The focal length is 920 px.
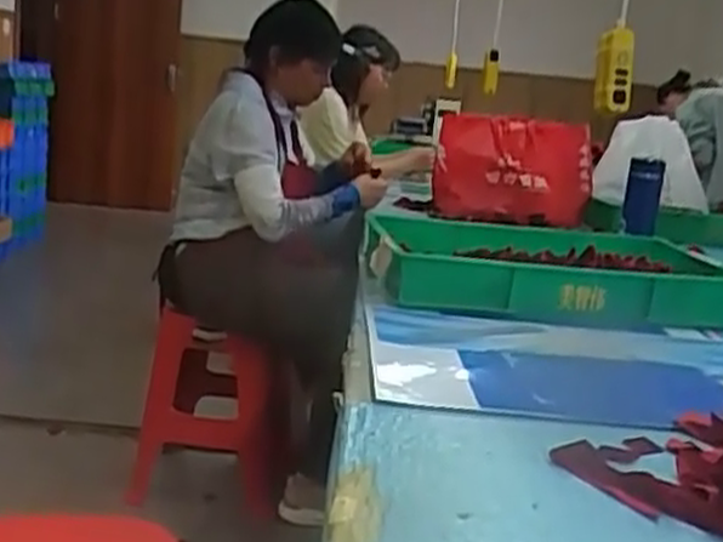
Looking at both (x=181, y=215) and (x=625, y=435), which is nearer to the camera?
(x=625, y=435)

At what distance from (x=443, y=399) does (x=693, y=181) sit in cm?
157.0

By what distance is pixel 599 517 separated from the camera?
2.376 ft

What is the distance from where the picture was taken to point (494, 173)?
235.7cm

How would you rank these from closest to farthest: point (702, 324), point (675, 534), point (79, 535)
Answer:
1. point (675, 534)
2. point (79, 535)
3. point (702, 324)

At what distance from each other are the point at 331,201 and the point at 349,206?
0.047 meters

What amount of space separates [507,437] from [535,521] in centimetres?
16.4

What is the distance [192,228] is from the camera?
2265 mm

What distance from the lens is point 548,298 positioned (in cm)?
131.5

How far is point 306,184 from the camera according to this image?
7.254ft

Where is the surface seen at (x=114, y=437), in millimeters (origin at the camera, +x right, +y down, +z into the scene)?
(-716, 482, 2638)

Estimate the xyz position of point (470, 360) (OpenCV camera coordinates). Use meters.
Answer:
(0.129, 0.107, 1.094)

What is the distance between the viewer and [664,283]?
132.9 centimetres

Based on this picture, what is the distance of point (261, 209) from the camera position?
209.5 cm

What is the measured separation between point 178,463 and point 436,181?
3.311 feet

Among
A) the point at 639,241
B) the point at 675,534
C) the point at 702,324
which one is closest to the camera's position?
the point at 675,534

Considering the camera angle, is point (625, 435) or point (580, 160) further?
point (580, 160)

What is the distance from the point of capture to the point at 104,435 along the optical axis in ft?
8.627

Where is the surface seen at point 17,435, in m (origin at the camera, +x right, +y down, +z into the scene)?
(-1.027, 0.493, 2.712)

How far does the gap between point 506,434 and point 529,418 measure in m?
0.045

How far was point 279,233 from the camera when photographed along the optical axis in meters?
2.132

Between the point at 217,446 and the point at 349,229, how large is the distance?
0.672 m
